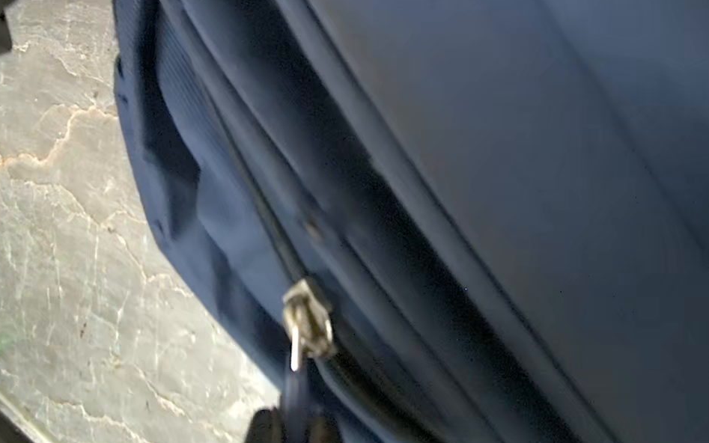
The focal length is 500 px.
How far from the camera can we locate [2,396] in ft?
0.980

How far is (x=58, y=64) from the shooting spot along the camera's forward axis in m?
0.249

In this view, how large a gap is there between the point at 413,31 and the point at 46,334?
0.292 metres

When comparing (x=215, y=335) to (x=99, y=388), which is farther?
(x=99, y=388)

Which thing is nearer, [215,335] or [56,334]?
[215,335]

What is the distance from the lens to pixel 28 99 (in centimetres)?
25.9

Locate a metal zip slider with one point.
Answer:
[308,316]

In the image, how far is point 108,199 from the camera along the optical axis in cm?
25.4

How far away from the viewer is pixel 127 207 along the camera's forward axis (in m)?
0.251

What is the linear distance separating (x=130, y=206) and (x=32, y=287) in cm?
8.7

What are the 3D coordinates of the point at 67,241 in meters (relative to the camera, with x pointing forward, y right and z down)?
(0.266, -0.159, 0.010)

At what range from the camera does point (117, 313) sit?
263mm

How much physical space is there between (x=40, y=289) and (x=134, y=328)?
0.067 metres

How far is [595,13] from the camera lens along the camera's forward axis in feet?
0.230

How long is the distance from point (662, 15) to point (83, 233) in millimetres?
272

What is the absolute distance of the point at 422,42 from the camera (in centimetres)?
7.3

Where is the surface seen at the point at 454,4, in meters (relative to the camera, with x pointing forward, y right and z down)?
(0.071, 0.014, -0.030)

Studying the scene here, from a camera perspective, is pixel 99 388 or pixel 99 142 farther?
pixel 99 388
